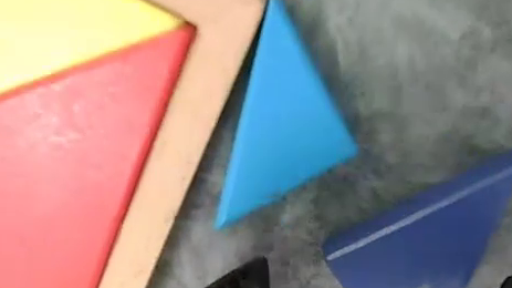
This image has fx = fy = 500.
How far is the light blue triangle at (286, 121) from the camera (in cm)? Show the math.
Real span: about 2.3 cm
Edges: (241, 110), (352, 138)
Apparent span = sqrt((352 - 241)^2 + (138 - 110)^2) = 114 px
Distance = focal length * real span / apparent span = 500 * 2.3 / 114 = 10.1 cm
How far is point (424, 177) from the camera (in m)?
0.12
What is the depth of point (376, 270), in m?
0.12
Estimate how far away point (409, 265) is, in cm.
11.7
